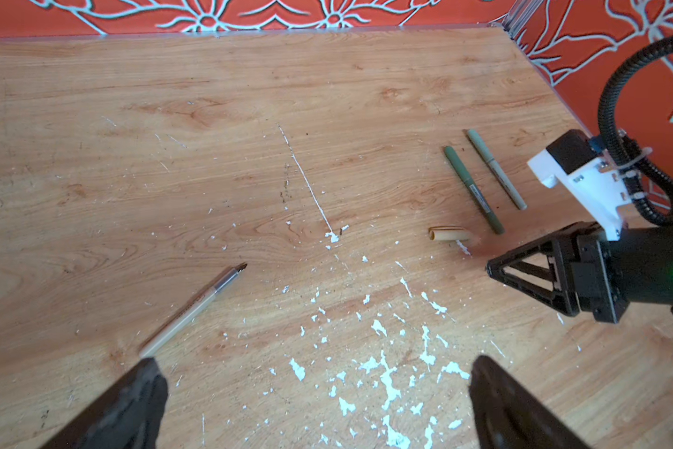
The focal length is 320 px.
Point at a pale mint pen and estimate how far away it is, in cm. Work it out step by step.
Location: (496, 168)
Edge pixels: (469, 129), (523, 209)
Size in pixels = sqrt((523 - 469)^2 + (209 - 129)^2) = 97 px
Actual size: about 14.0 cm
Depth = focal length * actual size / size in pixels = 320 * 14.0 / 97 = 46.2 cm
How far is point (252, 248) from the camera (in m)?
0.360
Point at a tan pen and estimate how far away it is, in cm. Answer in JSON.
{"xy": [191, 309], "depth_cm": 30.7}
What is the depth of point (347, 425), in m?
0.296
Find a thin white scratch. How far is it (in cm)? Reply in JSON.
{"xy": [303, 174], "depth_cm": 42.1}
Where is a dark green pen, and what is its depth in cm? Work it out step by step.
Location: (473, 188)
Edge pixels: (446, 147), (501, 233)
Size in pixels = sqrt((501 - 446)^2 + (233 - 147)^2) = 102 px
Actual size: about 14.1 cm
Depth = focal length * actual size / size in pixels = 320 * 14.1 / 102 = 44.2 cm
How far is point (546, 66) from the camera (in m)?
0.727
